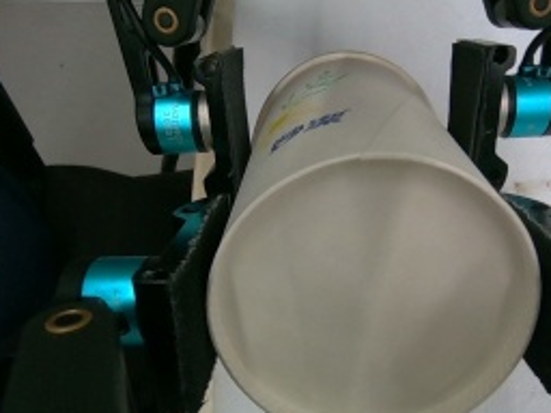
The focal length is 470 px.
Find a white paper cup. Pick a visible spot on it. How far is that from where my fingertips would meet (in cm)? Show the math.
Where the fingertips would meet: at (359, 280), depth ≈ 11.2 cm
White paper cup: at (375, 282), depth ≈ 7.4 cm
Ahead = object depth - fingertip depth = 7.4 - 11.2 = -3.8 cm
Right of the fingertips ≈ 0.0 cm
Down from the fingertips ≈ -0.2 cm
Total distance = √(ahead² + right² + down²) = √((-3.8)² + 0.0² + (-0.2)²) = 3.8 cm
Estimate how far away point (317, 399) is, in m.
0.084
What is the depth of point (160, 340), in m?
0.074
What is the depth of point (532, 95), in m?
0.122
